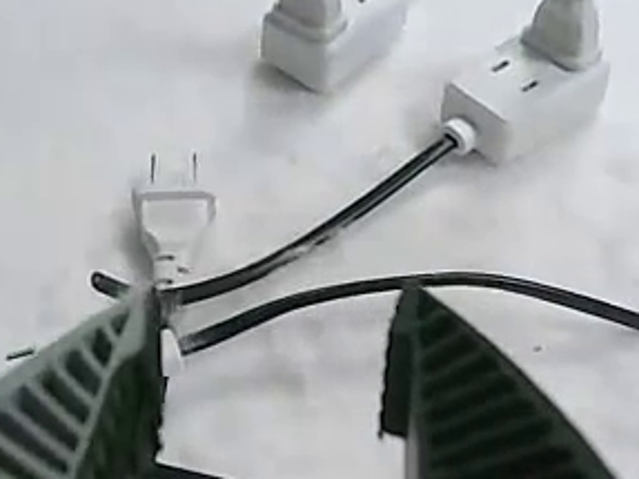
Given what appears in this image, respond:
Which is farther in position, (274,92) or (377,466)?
(274,92)

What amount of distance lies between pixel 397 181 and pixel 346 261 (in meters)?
0.025

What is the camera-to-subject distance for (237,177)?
26.7 cm

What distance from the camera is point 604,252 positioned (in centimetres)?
26.6

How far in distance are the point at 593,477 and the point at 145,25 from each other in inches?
8.75

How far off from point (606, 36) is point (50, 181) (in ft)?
0.550

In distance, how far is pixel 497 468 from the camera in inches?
4.12

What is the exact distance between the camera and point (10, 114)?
272 mm

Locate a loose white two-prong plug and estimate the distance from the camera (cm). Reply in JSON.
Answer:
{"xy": [170, 217], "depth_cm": 25.7}

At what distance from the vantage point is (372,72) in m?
0.291

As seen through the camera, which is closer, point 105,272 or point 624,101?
point 105,272

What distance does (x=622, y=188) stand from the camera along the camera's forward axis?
277 millimetres

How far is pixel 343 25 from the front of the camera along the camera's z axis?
0.921 ft

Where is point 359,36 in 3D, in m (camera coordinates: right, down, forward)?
(0.012, -0.057, 0.286)

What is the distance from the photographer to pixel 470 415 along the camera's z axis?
0.369ft

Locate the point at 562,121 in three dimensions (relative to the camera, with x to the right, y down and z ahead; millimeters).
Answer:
(66, -33, 285)

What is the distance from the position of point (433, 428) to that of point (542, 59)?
190 mm
